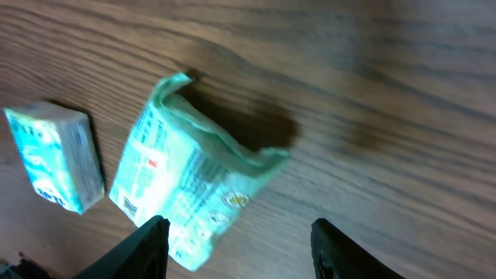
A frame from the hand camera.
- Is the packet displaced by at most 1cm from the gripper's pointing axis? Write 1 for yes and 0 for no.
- 0
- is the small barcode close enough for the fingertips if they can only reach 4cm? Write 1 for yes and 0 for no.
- 0
